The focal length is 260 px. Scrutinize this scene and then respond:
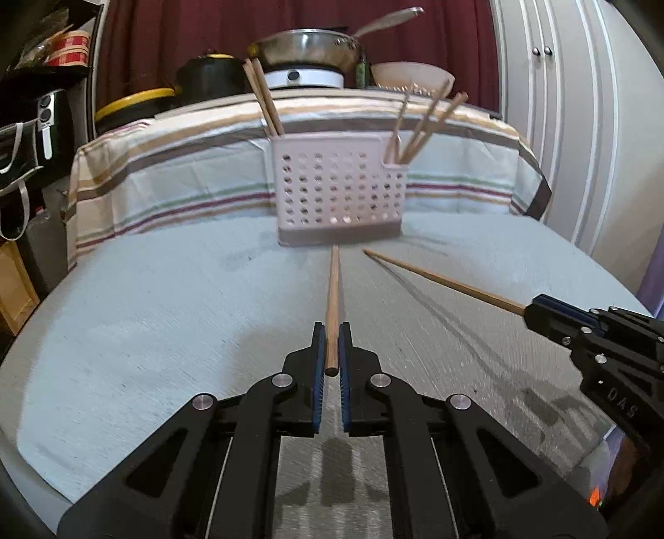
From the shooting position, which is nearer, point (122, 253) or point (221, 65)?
point (122, 253)

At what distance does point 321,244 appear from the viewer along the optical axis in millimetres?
346

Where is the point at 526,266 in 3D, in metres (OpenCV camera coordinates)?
(0.286, -0.003, 0.298)

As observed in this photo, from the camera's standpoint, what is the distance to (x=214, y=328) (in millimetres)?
209

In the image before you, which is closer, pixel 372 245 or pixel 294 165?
pixel 294 165

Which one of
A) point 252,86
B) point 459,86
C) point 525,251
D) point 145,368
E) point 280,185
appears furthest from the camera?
point 459,86

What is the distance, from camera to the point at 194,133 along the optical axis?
0.425 m

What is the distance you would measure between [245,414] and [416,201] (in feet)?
1.871

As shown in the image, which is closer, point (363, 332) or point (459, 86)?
point (363, 332)

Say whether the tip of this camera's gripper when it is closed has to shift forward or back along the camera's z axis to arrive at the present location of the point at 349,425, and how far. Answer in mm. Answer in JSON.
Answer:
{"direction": "back", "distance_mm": 64}

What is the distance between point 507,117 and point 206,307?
1.312 meters

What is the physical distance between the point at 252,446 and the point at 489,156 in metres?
0.675

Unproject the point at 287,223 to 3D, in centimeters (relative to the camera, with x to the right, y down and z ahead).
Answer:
(-6.0, -6.0, 33.6)

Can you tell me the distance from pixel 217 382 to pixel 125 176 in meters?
0.575

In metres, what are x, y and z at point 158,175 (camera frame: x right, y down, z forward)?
(-0.394, -0.211, 0.454)

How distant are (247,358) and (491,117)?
2.670 feet

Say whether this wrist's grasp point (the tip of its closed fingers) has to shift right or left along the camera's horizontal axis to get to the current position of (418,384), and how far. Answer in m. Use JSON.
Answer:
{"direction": "right", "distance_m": 0.062}

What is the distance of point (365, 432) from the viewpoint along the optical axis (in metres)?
0.066

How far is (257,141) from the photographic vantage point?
454 millimetres

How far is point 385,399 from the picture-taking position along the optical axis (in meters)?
0.071

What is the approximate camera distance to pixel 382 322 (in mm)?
220

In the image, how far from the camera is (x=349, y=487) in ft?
0.339

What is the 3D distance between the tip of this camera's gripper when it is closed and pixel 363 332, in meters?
0.085

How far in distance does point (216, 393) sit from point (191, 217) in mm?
482

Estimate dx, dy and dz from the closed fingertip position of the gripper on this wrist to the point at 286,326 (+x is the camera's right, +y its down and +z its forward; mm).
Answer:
(-39, 16, 84)

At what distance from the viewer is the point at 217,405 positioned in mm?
65

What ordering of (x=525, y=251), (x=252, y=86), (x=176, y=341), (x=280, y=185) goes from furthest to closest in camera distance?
1. (x=525, y=251)
2. (x=280, y=185)
3. (x=252, y=86)
4. (x=176, y=341)
